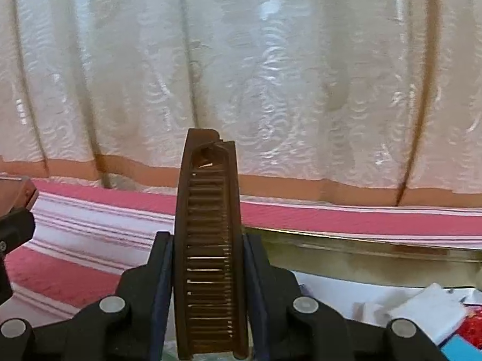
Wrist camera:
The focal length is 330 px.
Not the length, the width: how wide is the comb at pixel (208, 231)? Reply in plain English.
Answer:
That'd be about 0.024m.
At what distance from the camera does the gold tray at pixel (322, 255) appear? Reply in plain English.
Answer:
0.257m, roughly.
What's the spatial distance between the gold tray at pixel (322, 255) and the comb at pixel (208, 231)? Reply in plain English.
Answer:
The distance is about 0.179m.
